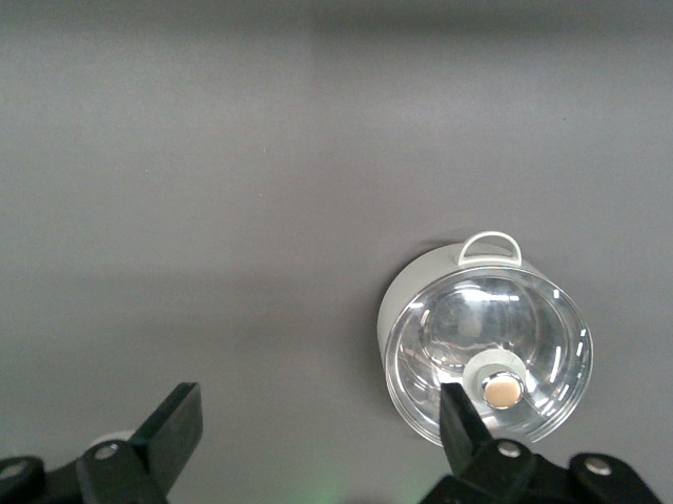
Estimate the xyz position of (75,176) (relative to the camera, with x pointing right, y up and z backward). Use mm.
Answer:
(-377, 110, -576)

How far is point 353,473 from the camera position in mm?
667

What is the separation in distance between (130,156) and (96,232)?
0.126 m

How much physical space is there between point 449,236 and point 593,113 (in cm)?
24.3

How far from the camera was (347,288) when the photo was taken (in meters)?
0.596

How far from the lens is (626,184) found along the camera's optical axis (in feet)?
1.791

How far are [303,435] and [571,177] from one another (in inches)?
21.85

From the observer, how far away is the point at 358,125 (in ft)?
1.785

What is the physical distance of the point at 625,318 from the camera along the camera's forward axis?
58.8 centimetres

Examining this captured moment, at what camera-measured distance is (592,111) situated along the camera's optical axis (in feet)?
1.731

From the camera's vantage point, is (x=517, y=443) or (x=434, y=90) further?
(x=434, y=90)

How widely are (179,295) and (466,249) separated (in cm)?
41.7

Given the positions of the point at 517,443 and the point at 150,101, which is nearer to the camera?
the point at 517,443

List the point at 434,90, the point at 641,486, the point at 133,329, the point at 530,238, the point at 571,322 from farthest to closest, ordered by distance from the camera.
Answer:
the point at 133,329
the point at 530,238
the point at 434,90
the point at 571,322
the point at 641,486

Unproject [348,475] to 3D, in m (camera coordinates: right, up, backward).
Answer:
(0.015, -0.367, -0.668)

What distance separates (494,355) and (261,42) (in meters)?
0.478

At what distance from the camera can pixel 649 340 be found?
59.4 cm

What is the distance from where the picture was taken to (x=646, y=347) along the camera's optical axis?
596 mm

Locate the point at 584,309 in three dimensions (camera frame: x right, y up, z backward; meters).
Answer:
(0.356, -0.081, -0.588)

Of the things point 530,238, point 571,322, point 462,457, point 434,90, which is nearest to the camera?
point 462,457

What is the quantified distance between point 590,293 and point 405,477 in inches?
16.13

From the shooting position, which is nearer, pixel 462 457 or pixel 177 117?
pixel 462 457

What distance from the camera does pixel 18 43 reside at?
53.9 centimetres
